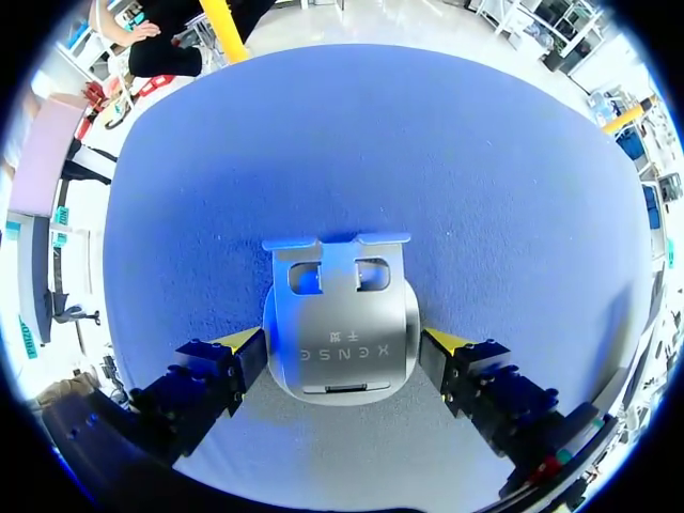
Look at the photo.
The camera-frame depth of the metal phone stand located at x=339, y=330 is 0.10 m.
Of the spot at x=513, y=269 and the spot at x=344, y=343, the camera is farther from the spot at x=513, y=269.
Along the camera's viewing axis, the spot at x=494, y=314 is 0.12 m out.
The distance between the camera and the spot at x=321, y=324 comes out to 0.10 m.
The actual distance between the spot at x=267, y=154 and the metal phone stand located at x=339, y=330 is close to 0.11 m.
